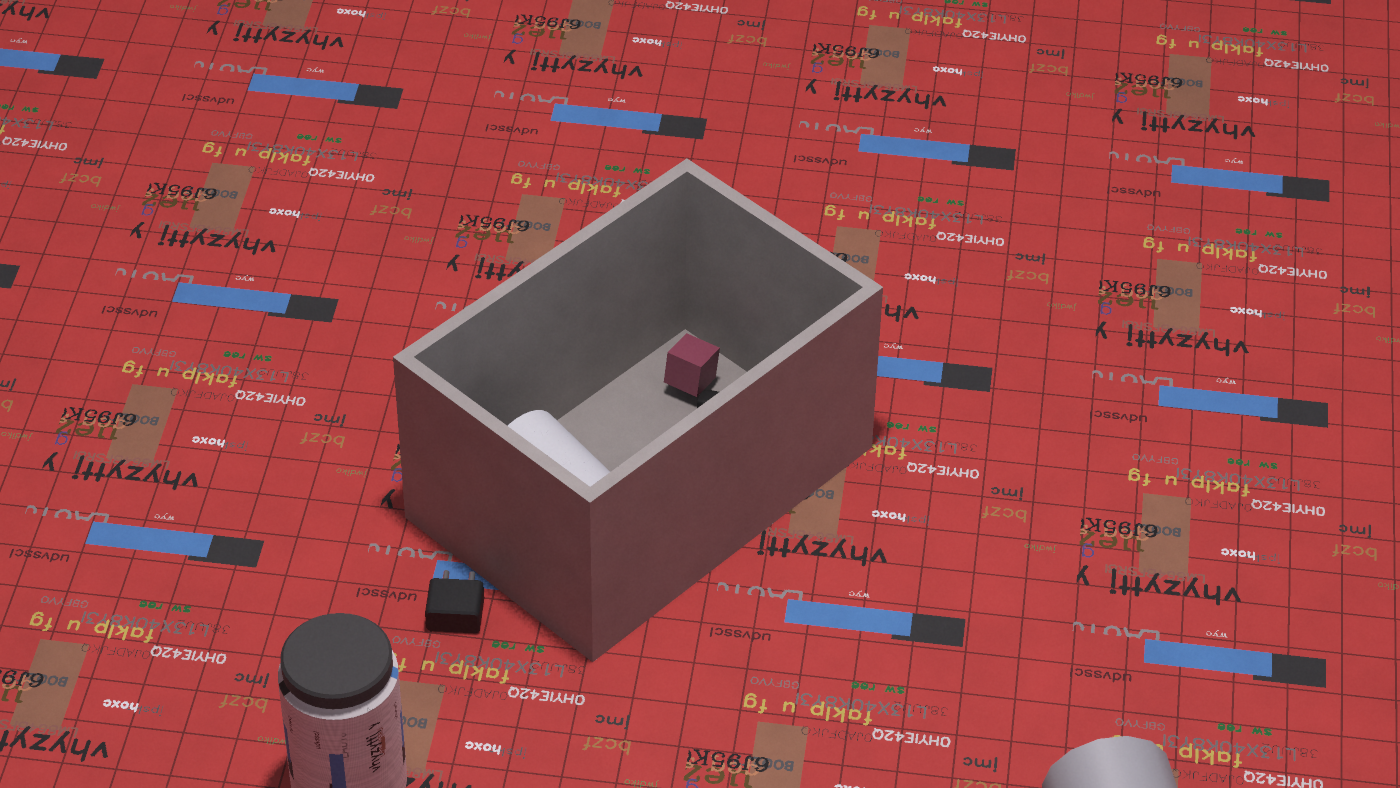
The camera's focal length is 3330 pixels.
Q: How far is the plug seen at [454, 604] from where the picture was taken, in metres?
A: about 2.40 meters
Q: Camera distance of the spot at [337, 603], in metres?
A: about 2.43 meters
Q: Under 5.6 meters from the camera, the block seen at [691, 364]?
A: yes
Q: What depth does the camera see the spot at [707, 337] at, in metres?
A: about 2.61 meters
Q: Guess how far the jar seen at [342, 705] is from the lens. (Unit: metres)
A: about 2.20 meters
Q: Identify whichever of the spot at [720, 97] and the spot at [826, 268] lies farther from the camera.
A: the spot at [720, 97]
